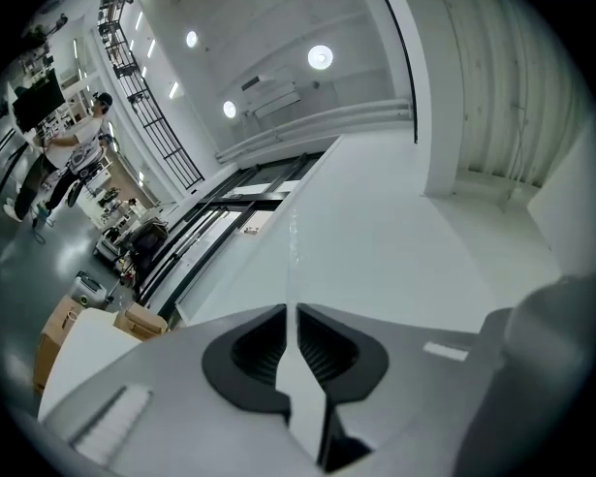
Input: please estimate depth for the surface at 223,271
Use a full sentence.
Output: From the lens, the surface at 223,271 is about 148.9 cm away.
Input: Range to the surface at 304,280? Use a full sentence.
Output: The surface at 304,280 sits 76.9 cm from the camera.
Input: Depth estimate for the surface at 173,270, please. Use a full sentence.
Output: From the lens, the surface at 173,270 is about 184.2 cm away.
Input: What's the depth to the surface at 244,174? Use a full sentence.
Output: From the viewpoint of this photo, the surface at 244,174 is 398.4 cm away.
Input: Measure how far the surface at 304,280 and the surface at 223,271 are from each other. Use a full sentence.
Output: The Euclidean distance from the surface at 304,280 to the surface at 223,271 measures 113.3 cm.
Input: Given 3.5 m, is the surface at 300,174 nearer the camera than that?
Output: yes
